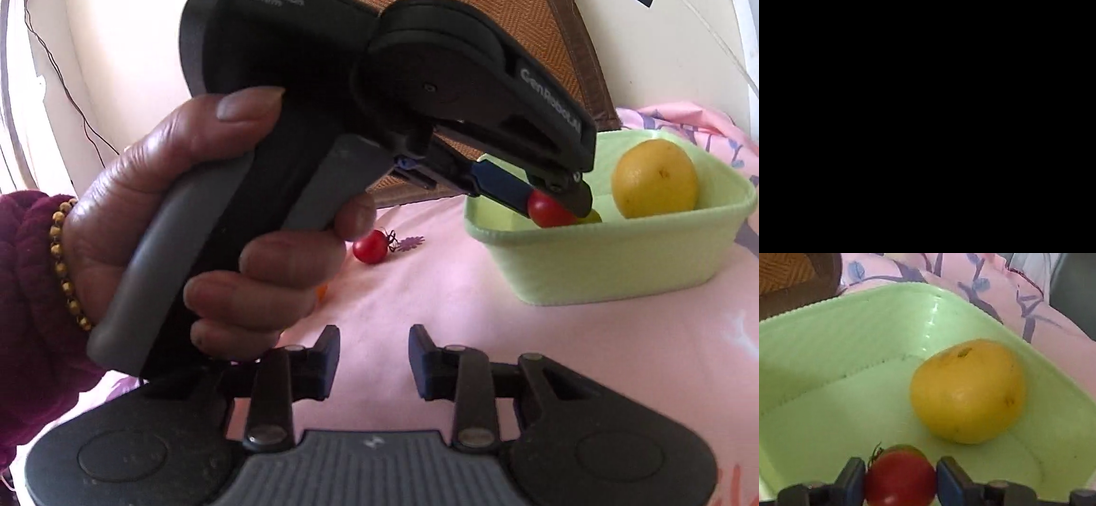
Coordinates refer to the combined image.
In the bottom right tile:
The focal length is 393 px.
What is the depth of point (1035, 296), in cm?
39.6
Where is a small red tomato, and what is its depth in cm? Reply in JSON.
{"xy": [901, 490], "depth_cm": 13.9}
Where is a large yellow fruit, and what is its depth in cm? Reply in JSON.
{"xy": [968, 390], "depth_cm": 19.1}
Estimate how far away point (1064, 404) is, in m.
0.216
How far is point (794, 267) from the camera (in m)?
0.312
